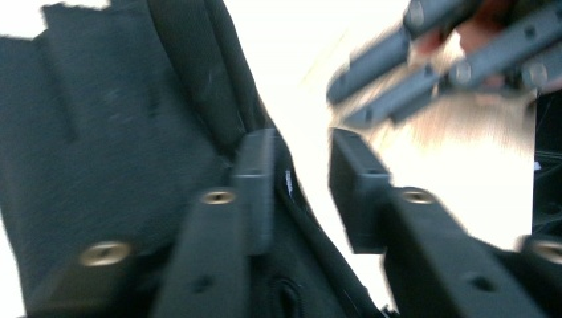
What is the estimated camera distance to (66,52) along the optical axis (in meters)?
0.110

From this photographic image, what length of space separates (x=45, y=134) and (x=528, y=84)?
167mm

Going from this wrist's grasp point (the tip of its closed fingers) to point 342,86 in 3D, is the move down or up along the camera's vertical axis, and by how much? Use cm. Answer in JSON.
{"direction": "up", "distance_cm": 3.3}

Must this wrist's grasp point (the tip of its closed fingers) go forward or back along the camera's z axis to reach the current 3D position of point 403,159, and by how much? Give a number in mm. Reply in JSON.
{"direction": "forward", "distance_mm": 55}

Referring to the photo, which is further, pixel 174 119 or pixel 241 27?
pixel 241 27

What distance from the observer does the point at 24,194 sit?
90 mm

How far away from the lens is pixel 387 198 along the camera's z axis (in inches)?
2.95

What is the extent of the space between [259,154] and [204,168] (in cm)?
3.1

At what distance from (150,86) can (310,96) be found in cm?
8.0

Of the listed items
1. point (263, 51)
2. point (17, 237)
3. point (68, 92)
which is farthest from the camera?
point (263, 51)

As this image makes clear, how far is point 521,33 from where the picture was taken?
100mm

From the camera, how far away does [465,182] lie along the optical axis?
0.592ft

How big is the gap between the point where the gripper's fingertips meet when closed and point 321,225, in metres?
0.029

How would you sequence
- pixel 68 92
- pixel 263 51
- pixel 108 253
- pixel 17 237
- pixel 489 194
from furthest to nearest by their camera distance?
1. pixel 489 194
2. pixel 263 51
3. pixel 68 92
4. pixel 17 237
5. pixel 108 253

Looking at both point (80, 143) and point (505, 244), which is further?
point (505, 244)

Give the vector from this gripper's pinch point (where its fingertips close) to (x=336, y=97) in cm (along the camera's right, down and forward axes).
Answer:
(1.4, -2.9, 1.4)

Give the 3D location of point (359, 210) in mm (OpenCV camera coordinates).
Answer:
(21, 14, 78)

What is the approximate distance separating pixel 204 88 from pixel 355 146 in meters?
0.062

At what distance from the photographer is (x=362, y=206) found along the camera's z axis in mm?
78

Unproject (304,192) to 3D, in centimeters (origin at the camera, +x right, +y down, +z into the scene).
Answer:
(1.0, 1.5, 12.7)

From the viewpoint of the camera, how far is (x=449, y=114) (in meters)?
0.201

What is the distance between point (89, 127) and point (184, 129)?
34 millimetres

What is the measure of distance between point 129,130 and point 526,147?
277 millimetres

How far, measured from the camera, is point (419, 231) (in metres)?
0.061

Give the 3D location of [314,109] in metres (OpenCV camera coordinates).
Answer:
(0.018, -0.027, 0.155)

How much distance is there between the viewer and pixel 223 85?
0.114 m

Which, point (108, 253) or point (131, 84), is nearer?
point (108, 253)
